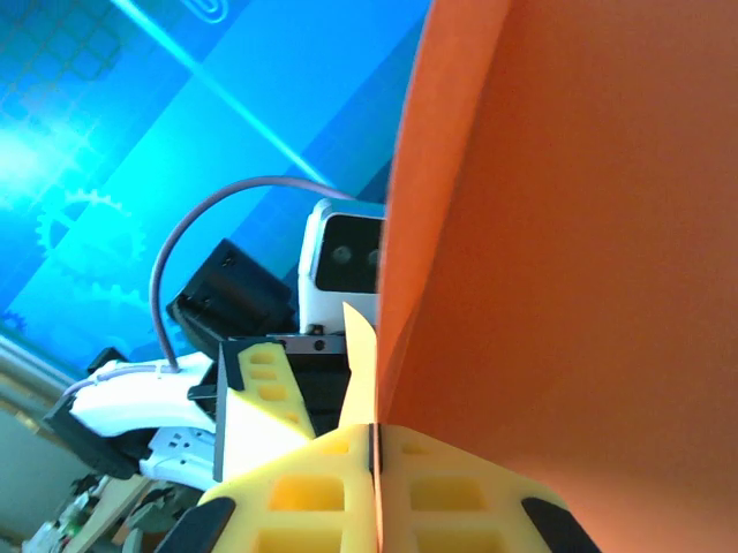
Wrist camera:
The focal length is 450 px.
**Question:** What's the camera depth reading for the point at 227,169 (centimetres)? Digits only.
**Answer:** 69.9

**Question:** How far is the point at 407,84 from me, looking through this camera (centimetres)? Digits only.
**Answer:** 72.6

**Question:** Which one is more in the foreground, the point at 92,495 or the point at 75,28?
**Answer:** point at 75,28

**Question:** What depth does the camera see the point at 54,529 at (centimetres)? Digits only.
**Answer:** 223.8

**Question:** What distance is the point at 238,275 from the camera at (centimetres)? Digits only.
**Answer:** 28.2

